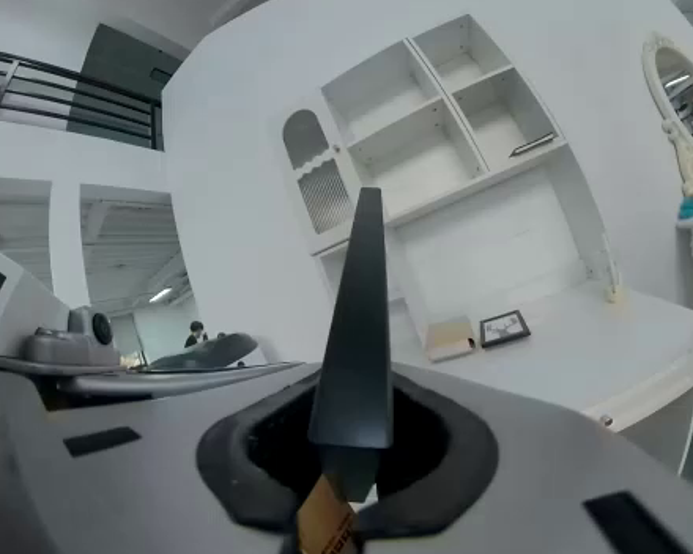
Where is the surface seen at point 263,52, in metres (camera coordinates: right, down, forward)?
(-0.604, -1.531, 1.177)

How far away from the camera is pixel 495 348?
651 mm

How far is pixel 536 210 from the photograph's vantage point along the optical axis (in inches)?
29.76

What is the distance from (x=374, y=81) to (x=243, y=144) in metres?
0.95

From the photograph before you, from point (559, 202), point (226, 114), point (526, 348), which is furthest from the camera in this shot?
point (226, 114)

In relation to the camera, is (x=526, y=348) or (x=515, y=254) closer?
(x=526, y=348)

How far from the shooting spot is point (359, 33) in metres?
0.90

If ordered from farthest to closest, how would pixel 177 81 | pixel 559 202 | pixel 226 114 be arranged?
pixel 177 81, pixel 226 114, pixel 559 202

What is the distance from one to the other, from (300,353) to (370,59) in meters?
1.49

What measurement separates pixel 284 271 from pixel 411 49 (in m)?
1.22

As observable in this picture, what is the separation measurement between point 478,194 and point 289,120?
852 millimetres

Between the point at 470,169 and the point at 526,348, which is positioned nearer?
the point at 526,348

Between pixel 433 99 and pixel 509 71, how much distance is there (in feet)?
0.97

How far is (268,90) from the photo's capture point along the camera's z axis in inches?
47.02

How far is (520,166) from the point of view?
0.61m

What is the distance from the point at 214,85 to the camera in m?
1.41

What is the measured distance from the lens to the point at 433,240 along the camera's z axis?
0.95 metres

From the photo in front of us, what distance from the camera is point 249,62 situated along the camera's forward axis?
123.8 centimetres

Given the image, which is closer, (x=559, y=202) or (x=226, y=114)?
(x=559, y=202)

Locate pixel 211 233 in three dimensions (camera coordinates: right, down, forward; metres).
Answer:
(-0.964, -0.287, 1.559)

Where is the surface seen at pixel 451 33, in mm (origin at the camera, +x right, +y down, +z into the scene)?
(411, -945, 595)

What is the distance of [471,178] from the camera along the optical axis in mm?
827

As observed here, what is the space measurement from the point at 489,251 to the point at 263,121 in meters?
1.44
